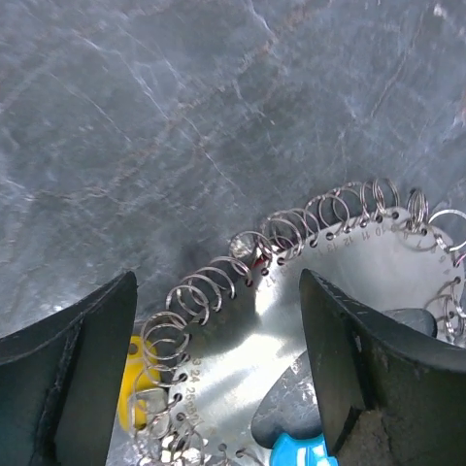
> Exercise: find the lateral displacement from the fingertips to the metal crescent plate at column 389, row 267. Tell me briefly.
0.09 meters to the right.
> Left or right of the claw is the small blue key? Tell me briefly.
Looks like right.
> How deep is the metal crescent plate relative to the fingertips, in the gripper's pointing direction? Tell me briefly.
0.04 meters in the pointing direction.
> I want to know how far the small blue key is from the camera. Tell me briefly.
I'd estimate 0.19 meters.
